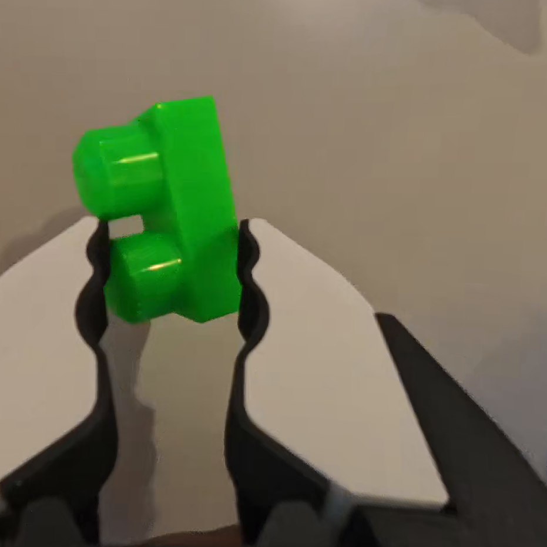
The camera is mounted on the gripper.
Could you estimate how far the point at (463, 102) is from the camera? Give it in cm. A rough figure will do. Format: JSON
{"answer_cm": 31}
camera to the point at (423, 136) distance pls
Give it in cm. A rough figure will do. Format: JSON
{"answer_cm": 29}
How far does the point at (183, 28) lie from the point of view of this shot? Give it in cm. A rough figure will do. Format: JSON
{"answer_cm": 24}
